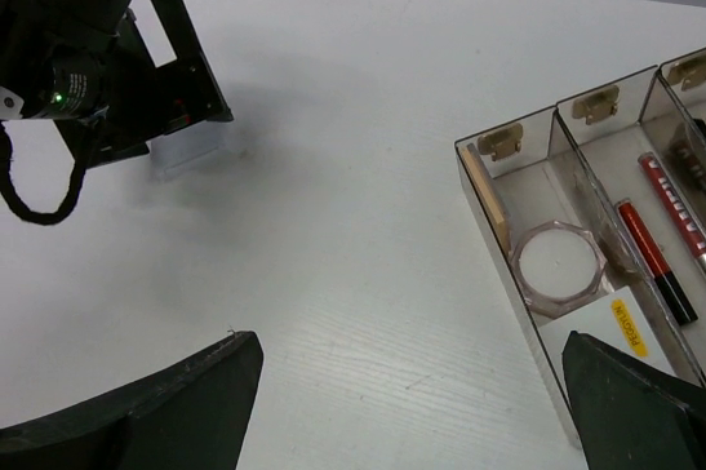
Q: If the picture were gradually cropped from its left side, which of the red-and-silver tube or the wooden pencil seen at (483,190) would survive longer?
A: the red-and-silver tube
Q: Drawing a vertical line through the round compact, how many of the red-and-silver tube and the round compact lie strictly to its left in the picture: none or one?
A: none
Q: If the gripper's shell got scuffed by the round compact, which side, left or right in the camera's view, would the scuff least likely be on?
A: left
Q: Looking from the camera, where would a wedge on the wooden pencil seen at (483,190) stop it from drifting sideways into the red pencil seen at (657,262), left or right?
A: right
